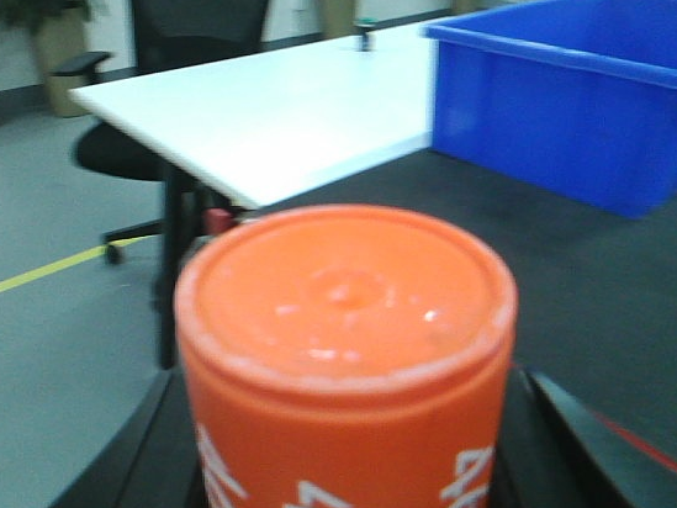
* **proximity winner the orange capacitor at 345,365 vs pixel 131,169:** orange capacitor at 345,365
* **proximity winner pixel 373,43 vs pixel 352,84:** pixel 352,84
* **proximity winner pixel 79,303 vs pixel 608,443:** pixel 608,443
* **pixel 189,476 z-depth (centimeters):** 8
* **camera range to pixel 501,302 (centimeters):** 8
